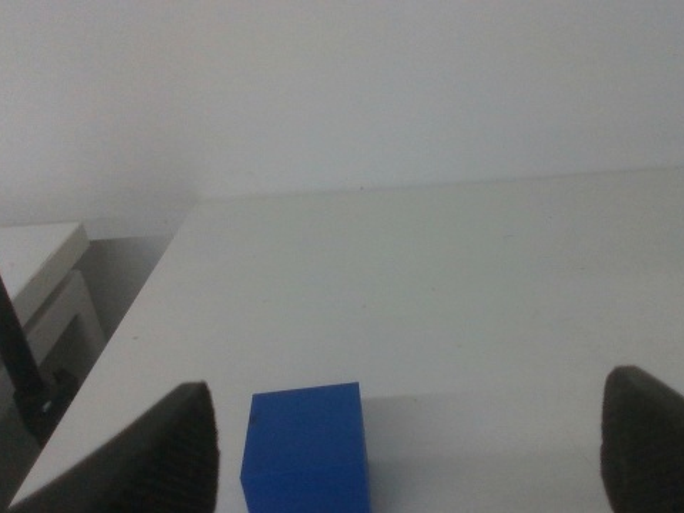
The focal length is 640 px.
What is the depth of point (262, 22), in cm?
57.9
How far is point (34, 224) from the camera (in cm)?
68.1
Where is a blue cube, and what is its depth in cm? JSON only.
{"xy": [305, 449], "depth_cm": 27.8}
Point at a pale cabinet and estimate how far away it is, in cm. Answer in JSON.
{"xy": [43, 262], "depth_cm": 56.5}
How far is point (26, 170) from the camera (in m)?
0.65
